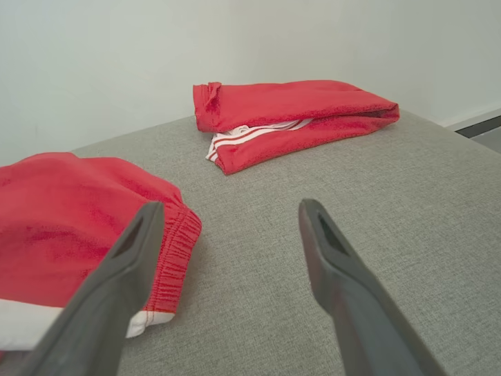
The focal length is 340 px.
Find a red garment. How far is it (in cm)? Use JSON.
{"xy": [271, 119], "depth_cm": 35.5}
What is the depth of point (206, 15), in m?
0.566
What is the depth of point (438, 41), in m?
0.715
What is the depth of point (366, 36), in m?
0.663
